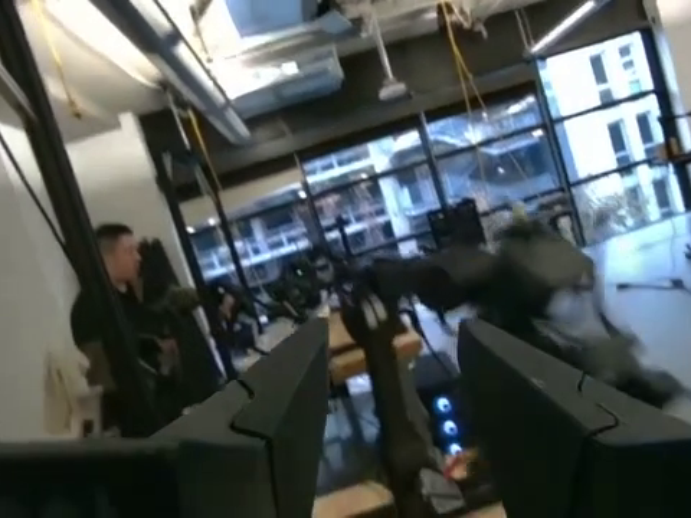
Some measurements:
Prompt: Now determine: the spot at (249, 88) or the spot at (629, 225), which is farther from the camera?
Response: the spot at (629, 225)

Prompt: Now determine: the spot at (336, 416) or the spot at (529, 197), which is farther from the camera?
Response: the spot at (529, 197)

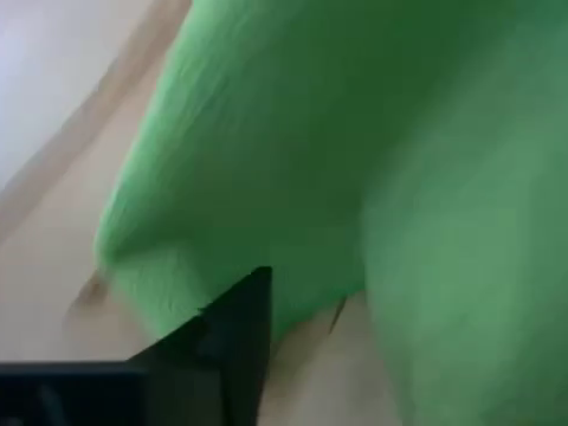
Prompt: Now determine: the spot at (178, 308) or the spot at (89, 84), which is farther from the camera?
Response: the spot at (89, 84)

